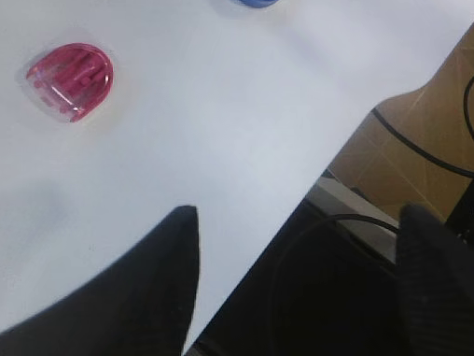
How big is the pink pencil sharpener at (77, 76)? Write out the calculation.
Actual span ≈ 4.1 cm
Edges: (43, 101), (106, 56)
Apparent span = √((106 - 43)² + (101 - 56)²) = 77 px
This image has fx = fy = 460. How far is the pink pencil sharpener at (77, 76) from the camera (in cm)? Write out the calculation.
Depth = focal length × actual span / apparent span = 460 × 4.1 / 77 = 24.5 cm
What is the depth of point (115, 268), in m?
0.09
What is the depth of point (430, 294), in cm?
9.5
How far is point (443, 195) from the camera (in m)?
1.32
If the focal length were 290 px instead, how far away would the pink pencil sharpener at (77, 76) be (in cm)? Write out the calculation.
Depth = focal length × actual span / apparent span = 290 × 4.1 / 77 = 15.4 cm
